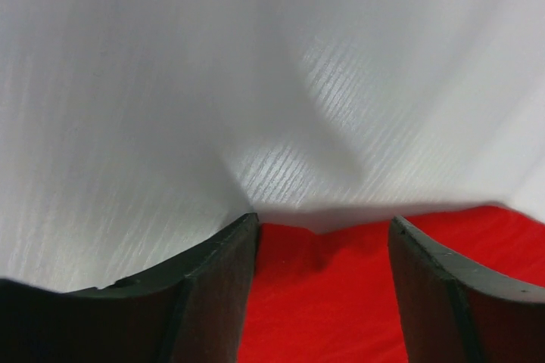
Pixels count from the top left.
fingertips → the red cloth at <322, 318>	3.4 inches
